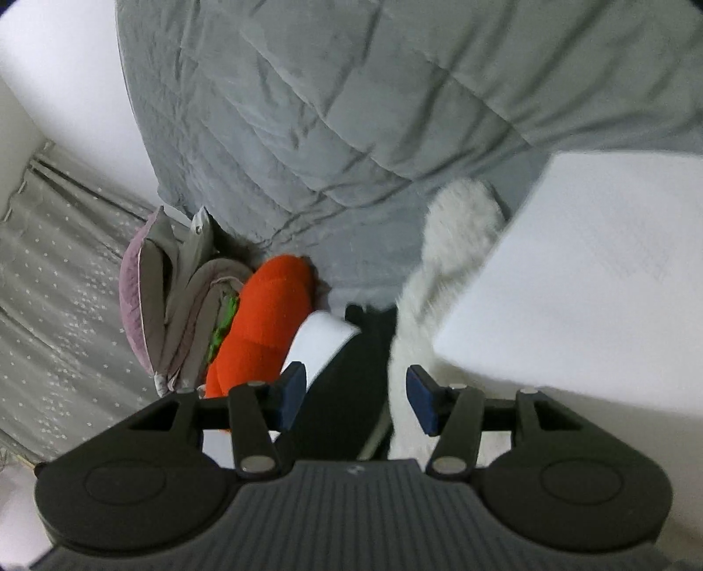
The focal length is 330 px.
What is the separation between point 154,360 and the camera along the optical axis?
2.807 ft

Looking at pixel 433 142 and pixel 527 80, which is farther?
pixel 433 142

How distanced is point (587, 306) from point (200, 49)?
477 millimetres

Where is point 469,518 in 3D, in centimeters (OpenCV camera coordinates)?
(1.9, 3.8, 4.2)

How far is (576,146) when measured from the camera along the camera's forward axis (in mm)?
168

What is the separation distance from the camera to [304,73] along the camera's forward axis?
0.238m

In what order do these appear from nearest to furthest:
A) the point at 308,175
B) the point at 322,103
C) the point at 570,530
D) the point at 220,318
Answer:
1. the point at 570,530
2. the point at 322,103
3. the point at 308,175
4. the point at 220,318

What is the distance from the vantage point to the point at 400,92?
0.202m

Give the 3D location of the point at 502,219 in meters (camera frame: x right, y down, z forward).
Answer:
(0.113, -0.055, 0.226)

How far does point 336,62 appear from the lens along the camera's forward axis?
20.7cm

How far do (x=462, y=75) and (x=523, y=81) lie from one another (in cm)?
3.9

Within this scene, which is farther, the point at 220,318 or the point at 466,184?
the point at 220,318

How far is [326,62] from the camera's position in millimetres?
212

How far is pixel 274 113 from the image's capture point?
1.053 feet

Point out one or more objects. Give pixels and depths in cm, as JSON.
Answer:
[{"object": "white box", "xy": [593, 272], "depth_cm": 12.6}, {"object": "black sleeve", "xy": [346, 386], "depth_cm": 28.4}]

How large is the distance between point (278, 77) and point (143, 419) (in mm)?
315

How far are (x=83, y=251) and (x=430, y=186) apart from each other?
8.667ft

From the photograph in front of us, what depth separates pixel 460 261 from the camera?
0.229 m
